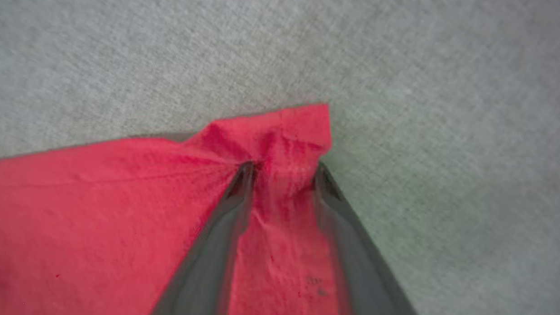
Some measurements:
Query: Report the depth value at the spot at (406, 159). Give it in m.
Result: 0.086 meters.
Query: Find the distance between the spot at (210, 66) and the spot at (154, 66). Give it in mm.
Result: 20 millimeters.
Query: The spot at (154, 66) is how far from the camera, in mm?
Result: 76 millimeters.
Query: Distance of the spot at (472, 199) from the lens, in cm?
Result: 9.2 centimeters.
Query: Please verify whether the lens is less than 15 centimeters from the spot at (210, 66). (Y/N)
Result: Y.
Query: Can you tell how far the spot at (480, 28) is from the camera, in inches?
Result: 2.9 inches.
